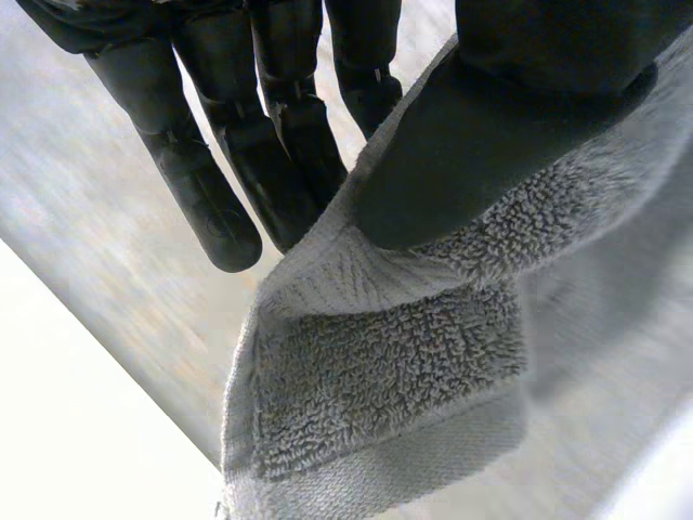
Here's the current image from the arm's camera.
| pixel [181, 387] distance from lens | 622 millimetres. |
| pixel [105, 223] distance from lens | 666 millimetres. |
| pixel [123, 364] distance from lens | 627 millimetres. |
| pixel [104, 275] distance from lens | 653 millimetres. |
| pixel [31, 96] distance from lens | 706 millimetres. |
